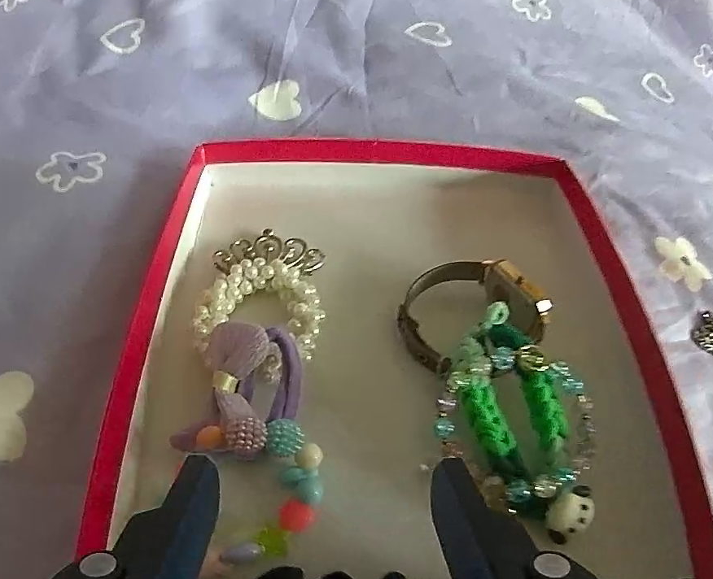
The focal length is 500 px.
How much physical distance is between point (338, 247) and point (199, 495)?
0.532 feet

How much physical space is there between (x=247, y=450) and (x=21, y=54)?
14.78 inches

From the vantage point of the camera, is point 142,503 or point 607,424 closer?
point 142,503

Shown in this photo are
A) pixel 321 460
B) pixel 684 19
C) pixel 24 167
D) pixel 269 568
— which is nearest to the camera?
pixel 269 568

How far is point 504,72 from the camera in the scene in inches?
13.93

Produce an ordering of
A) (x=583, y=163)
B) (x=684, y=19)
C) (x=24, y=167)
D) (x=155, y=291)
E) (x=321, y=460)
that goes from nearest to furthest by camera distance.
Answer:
1. (x=321, y=460)
2. (x=155, y=291)
3. (x=24, y=167)
4. (x=583, y=163)
5. (x=684, y=19)

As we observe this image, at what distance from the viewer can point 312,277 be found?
228 mm

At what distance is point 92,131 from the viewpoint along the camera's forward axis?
0.276 meters

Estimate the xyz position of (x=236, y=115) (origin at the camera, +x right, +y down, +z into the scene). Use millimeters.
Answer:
(-77, -116, 312)

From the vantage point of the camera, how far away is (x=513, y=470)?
0.160m

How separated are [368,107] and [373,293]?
161 millimetres

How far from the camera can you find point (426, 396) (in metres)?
0.192

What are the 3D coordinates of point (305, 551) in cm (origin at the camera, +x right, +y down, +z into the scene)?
(-1.6, 8.5, 14.8)

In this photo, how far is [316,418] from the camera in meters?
0.182

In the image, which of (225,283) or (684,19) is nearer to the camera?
(225,283)

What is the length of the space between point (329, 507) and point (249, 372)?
2.16 inches

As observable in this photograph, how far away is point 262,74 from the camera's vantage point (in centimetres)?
33.6

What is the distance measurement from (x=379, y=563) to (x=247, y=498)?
0.165 ft

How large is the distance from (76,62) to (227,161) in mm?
183

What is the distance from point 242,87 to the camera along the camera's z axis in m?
0.328

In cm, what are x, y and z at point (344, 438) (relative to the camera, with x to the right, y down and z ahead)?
(-0.4, 5.4, 17.7)

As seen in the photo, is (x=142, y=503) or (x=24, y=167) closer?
(x=142, y=503)

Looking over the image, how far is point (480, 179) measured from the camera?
0.911 feet
